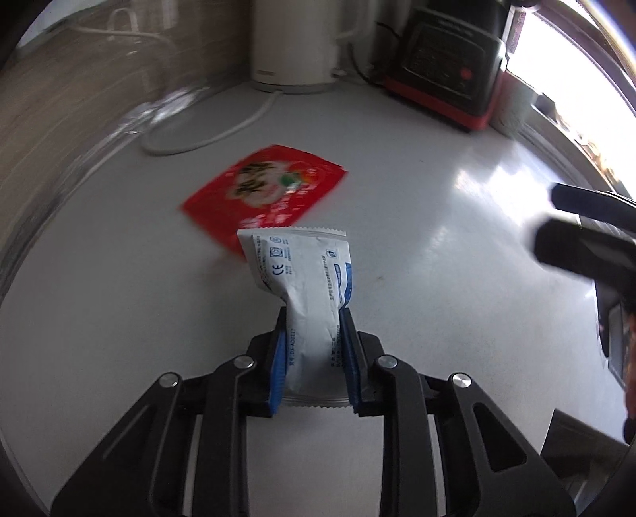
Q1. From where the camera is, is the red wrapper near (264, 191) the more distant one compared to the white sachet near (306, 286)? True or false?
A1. True

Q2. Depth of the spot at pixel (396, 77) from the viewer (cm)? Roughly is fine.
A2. 30 cm

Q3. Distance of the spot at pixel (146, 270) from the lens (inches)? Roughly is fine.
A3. 6 in

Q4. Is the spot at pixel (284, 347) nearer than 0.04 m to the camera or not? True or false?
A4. False

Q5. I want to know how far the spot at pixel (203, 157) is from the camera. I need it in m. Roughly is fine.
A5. 0.22 m

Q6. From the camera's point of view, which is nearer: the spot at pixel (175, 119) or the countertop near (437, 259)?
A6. The countertop near (437, 259)

